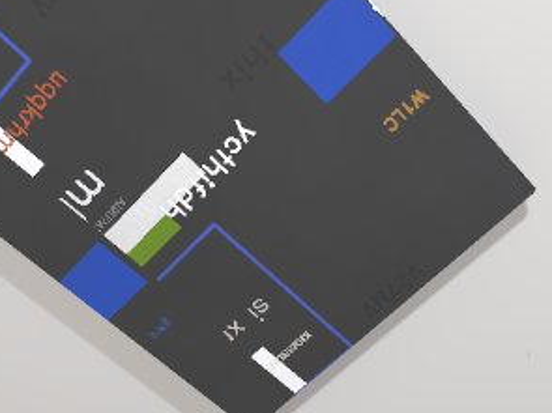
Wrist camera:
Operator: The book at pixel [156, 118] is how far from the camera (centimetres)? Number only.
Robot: 17.7
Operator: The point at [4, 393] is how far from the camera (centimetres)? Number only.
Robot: 22.6
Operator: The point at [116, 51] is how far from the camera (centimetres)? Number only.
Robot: 17.2
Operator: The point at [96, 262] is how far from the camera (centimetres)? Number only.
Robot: 19.2
